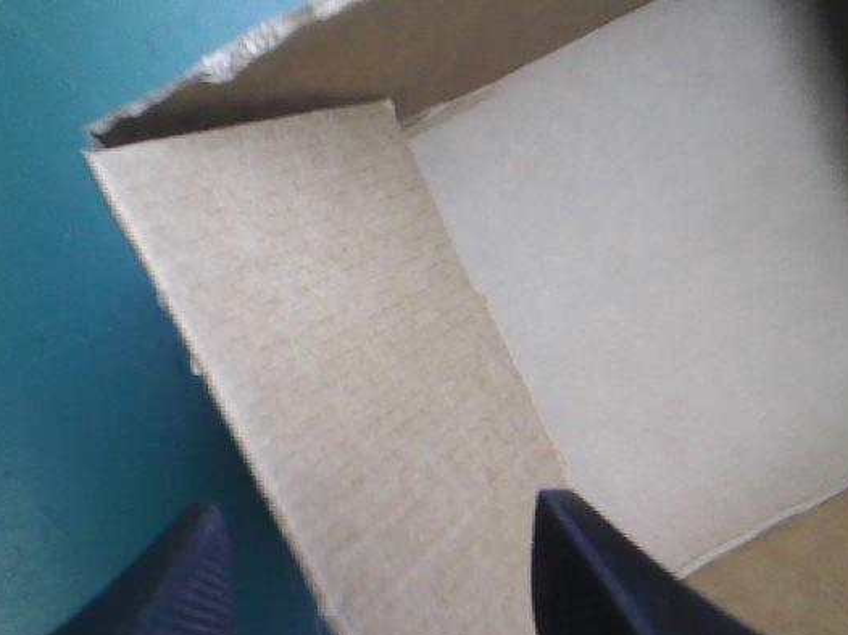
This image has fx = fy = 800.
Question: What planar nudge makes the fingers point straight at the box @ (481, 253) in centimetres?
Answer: 3.8 to the right, 0.4 up

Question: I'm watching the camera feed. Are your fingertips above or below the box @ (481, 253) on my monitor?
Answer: below

